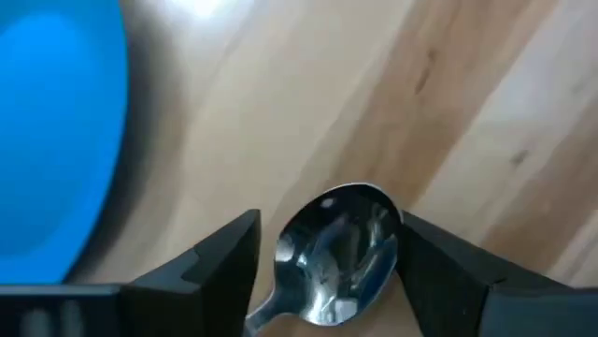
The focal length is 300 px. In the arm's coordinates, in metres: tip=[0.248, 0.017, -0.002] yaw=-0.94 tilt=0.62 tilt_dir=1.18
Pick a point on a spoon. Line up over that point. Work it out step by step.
Spoon: pixel (338, 248)
Where the gripper would land: (328, 223)
Offset right in the picture ≈ 0.005 m
Offset up in the picture ≈ -0.009 m
Picture right, in the arm's axes = (cos(yaw), sin(yaw)) = (cos(-0.94), sin(-0.94)) = (0.590, -0.808)
Picture up, in the arm's axes = (-sin(yaw), cos(yaw)) = (0.808, 0.590)
Move = offset right × picture right + offset up × picture up = 0.005 × (0.590, -0.808) + (-0.009) × (0.808, 0.590) = (-0.004, -0.009) m
New position = tip + move = (0.248, 0.017) + (-0.004, -0.009) = (0.244, 0.008) m
Distance to move = √((-0.004)² + (-0.009)²) = 0.010 m
Lined up to begin with (within 0.02 m)? 0.010 < 0.02, so yes
